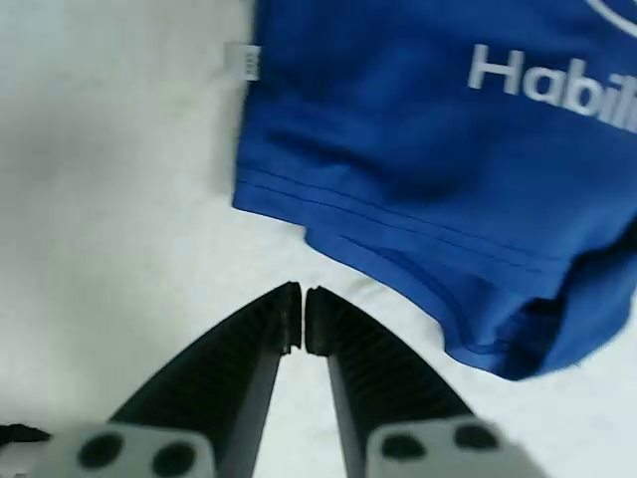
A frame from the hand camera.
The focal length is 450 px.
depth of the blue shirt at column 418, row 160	188 millimeters.
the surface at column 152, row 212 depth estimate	192 millimeters.
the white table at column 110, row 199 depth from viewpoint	188 millimeters.
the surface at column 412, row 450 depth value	76 millimeters.
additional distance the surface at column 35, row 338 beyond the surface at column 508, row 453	125 millimeters.
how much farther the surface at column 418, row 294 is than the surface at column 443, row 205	29 millimeters.
